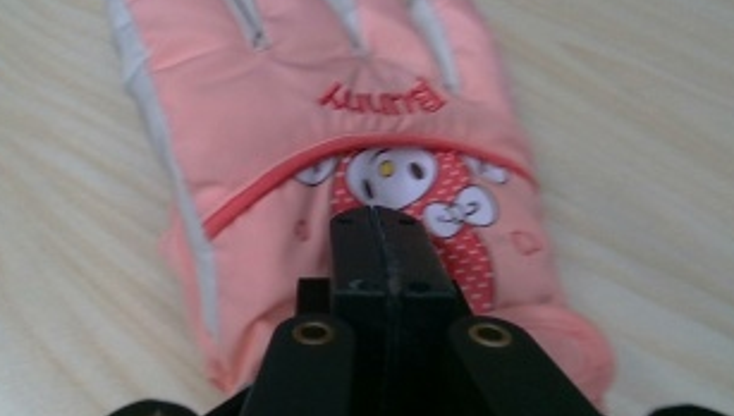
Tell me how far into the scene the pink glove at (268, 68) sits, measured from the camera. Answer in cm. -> About 11.8 centimeters.
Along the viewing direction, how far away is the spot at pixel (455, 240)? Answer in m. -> About 0.122 meters.
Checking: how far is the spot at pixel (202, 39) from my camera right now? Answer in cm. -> About 11.8 centimeters.
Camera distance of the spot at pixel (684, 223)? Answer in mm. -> About 166 millimeters.
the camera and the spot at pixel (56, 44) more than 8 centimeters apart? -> Yep.
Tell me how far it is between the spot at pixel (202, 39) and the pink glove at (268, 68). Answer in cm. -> About 1.7 centimeters.
